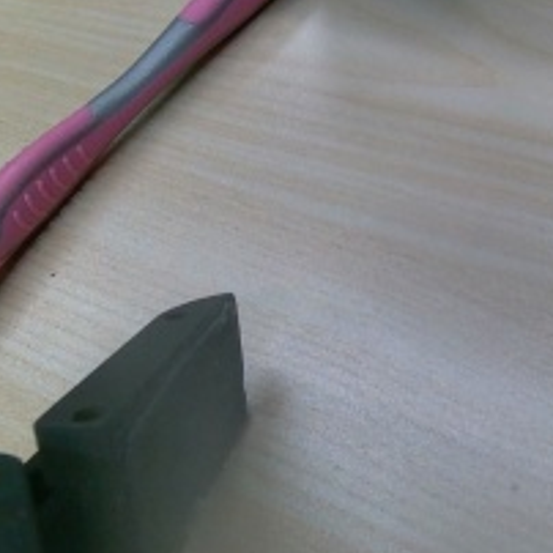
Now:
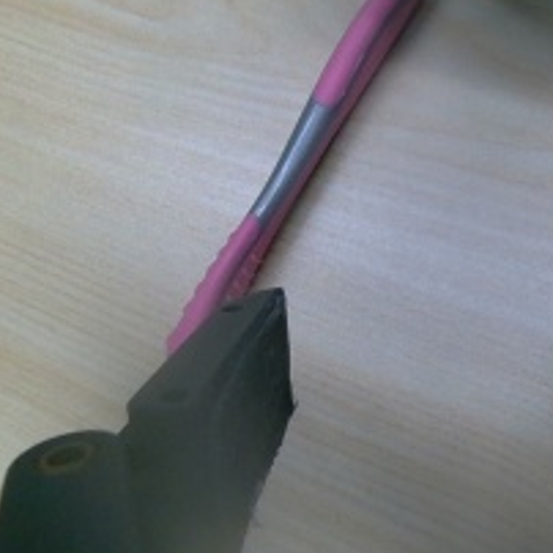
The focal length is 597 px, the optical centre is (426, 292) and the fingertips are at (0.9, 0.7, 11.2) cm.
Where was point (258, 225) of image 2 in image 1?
[93, 118]
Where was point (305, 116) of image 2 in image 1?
[169, 30]
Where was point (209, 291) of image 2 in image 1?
[1, 184]
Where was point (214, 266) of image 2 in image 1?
[17, 158]
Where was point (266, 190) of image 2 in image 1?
[114, 85]
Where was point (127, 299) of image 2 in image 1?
out of view
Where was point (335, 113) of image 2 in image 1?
[204, 32]
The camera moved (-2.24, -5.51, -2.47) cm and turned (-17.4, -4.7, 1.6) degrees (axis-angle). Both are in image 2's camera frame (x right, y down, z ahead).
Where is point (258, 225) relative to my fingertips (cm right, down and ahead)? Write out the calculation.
In image 1: (93, 118)
Lens distortion: small
With the camera's turn undone = (93, 118) rotated by (17.4, 4.7, -1.6) degrees = (105, -81)
Shift in y = -81 - 225 = -306 px
Pixels from centre = -81 - 292 = -373 px
Depth = (focal length * move down - pixels from centre * move ahead) / shift = (597 * (-5.51) - (-373) * (-2.47)) / (-306) = (-3289.47 - 921.31) / (-306) = -4210.78 / (-306) = 13.8 cm
Right of the camera = (x - centre x) * depth / focal length = (258 - 426) * 13.8 / 597 = -3.9 cm
Down from the camera = (y - centre y) * depth / focal length = (225 - 292) * 13.8 / 597 = -1.5 cm
Offset = (right, down, depth) - fingertips = (-3.9, -1.5, 13.8) - (0.9, 0.7, 11.2) = (-4.8, -2.2, 2.6) cm
Between the fingers? no
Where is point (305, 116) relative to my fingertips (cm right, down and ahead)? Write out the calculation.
In image 1: (169, 30)
Lens distortion: small
With the camera's turn undone = (169, 30) rotated by (17.4, 4.7, -1.6) degrees = (168, -204)
Shift in y = -204 - 116 = -320 px
Pixels from centre = -204 - 292 = -496 px
Depth = (focal length * move down - pixels from centre * move ahead) / shift = (597 * (-5.51) - (-496) * (-2.47)) / (-320) = (-3289.47 - 1225.12) / (-320) = -4514.59 / (-320) = 14.1 cm
Right of the camera = (x - centre x) * depth / focal length = (305 - 426) * 14.1 / 597 = -2.9 cm
Down from the camera = (y - centre y) * depth / focal length = (116 - 292) * 14.1 / 597 = -4.2 cm
Offset = (right, down, depth) - fingertips = (-2.9, -4.2, 14.1) - (0.9, 0.7, 11.2) = (-3.8, -4.9, 2.9) cm
Between the fingers? no
